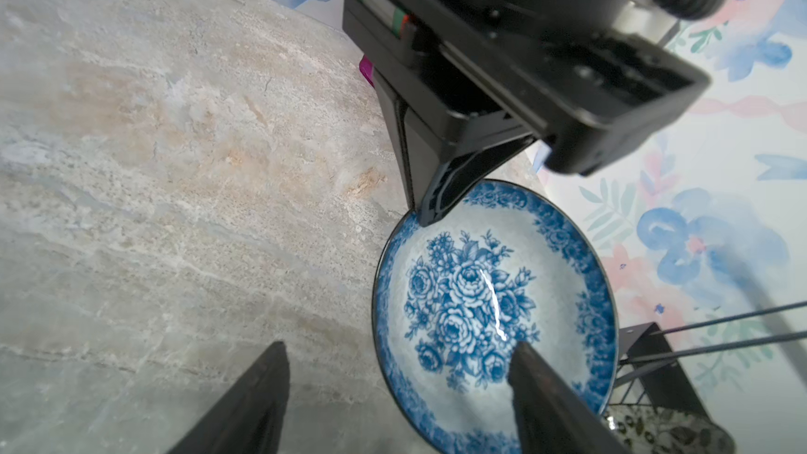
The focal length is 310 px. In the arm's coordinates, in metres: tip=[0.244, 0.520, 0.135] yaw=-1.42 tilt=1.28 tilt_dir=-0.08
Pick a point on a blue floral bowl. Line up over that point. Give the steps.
Blue floral bowl: pixel (495, 312)
Going straight down, the gripper lands at: (265, 411)
Gap right in the image: about 0.080 m
Gap up in the image: about 0.039 m
Image right, in the arm's axes = (cos(yaw), sin(yaw)) = (cos(-1.42), sin(-1.42)) = (0.150, -0.989)
Image up, in the arm's axes = (-sin(yaw), cos(yaw)) = (0.989, 0.150)
Move = gap right * image right + gap up * image up = 0.080 * (0.150, -0.989) + 0.039 * (0.989, 0.150) = (0.051, -0.073) m
Target = tip + move = (0.244, 0.520) + (0.051, -0.073) = (0.295, 0.447) m
Length of the move = sqrt(0.051^2 + (-0.073)^2) = 0.089 m
Already lined up (within 0.02 m)? 0.089 >= 0.02, so no
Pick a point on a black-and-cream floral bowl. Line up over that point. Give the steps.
Black-and-cream floral bowl: pixel (667, 437)
Going straight down, the gripper lands at: (265, 411)
Gap right in the image: about 0.302 m
Gap up in the image: about 0.004 m
Image right, in the arm's axes = (cos(yaw), sin(yaw)) = (cos(-1.42), sin(-1.42)) = (0.150, -0.989)
Image up, in the arm's axes = (-sin(yaw), cos(yaw)) = (0.989, 0.150)
Move = gap right * image right + gap up * image up = 0.302 * (0.150, -0.989) + 0.004 * (0.989, 0.150) = (0.049, -0.298) m
Target = tip + move = (0.244, 0.520) + (0.049, -0.298) = (0.293, 0.222) m
Length of the move = sqrt(0.049^2 + (-0.298)^2) = 0.302 m
Already lined up (within 0.02 m)? 0.302 >= 0.02, so no
